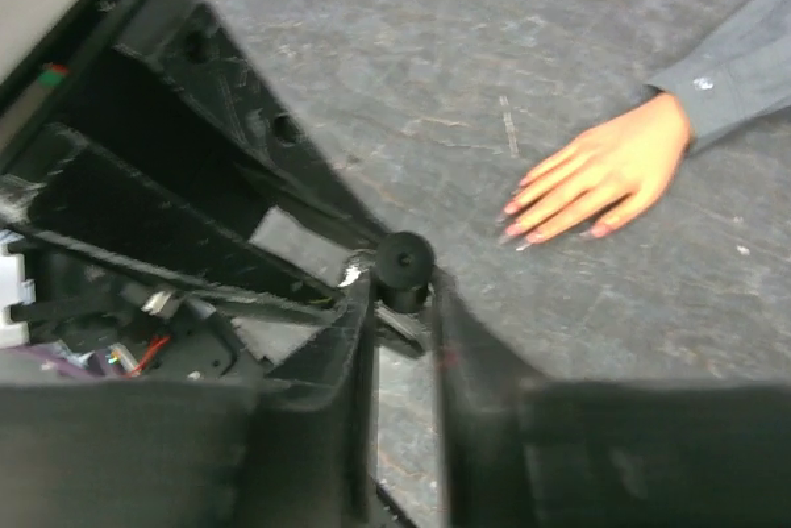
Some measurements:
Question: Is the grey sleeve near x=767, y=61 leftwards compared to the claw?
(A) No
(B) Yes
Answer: (A) No

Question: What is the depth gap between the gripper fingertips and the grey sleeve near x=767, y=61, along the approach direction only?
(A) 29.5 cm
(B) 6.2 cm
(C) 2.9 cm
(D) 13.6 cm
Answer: (A) 29.5 cm

